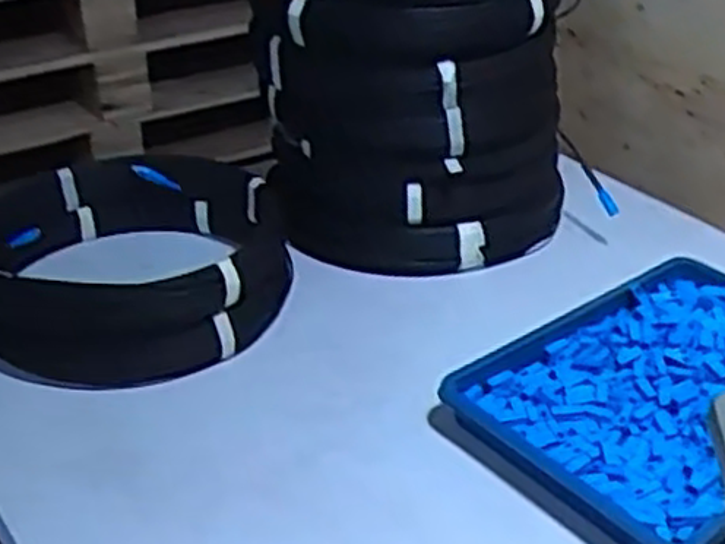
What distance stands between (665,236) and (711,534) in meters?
0.435

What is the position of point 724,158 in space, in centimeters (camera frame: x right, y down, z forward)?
(41.6, -13.0, 116.1)

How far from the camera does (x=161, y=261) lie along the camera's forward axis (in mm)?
1016

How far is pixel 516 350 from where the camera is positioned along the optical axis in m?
0.830

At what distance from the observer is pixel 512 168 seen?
95.1 cm

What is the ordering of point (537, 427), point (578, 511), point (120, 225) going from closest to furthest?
point (578, 511)
point (537, 427)
point (120, 225)

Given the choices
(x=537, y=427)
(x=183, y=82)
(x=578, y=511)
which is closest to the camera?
(x=578, y=511)

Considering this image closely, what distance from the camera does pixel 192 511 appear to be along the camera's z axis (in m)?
0.730

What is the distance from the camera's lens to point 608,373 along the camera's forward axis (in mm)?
828

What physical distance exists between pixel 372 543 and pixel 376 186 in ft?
1.217

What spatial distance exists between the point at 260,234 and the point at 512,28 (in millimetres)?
311

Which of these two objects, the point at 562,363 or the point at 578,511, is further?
the point at 562,363

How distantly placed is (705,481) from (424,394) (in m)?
0.223

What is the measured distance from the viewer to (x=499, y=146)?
0.927 m

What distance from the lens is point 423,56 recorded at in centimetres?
86.6

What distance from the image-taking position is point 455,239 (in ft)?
3.171

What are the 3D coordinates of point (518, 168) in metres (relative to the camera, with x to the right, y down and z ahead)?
(0.147, -0.097, 0.960)

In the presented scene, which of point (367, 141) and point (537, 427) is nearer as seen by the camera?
point (537, 427)

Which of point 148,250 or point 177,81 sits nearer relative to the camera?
point 148,250

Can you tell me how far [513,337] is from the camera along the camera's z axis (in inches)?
32.88

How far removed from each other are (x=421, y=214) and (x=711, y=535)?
0.407m

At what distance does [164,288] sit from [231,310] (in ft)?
0.207

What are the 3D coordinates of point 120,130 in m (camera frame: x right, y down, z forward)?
(-0.367, -0.214, 1.567)
